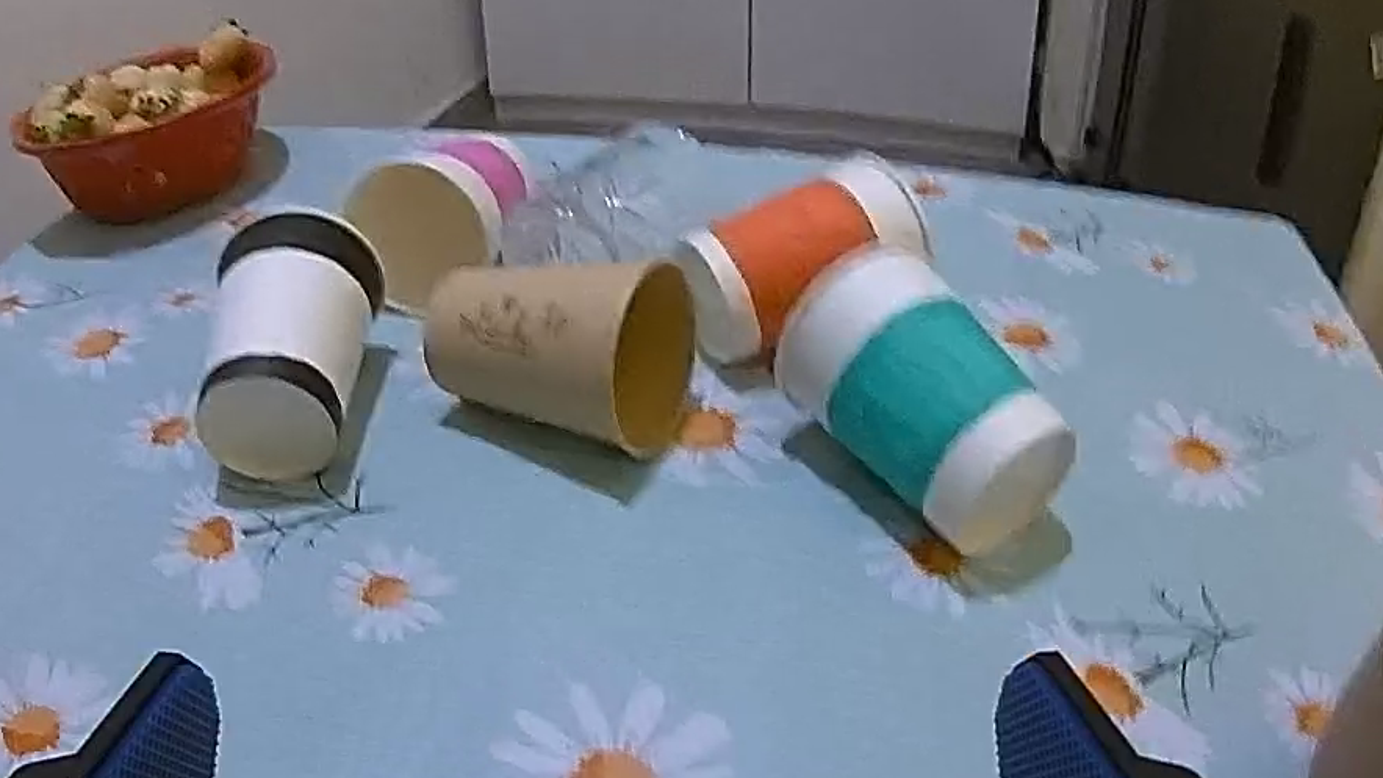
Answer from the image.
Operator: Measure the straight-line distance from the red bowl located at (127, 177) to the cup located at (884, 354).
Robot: 45.0 centimetres
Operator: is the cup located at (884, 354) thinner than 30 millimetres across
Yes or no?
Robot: no
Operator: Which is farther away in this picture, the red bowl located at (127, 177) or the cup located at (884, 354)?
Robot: the red bowl
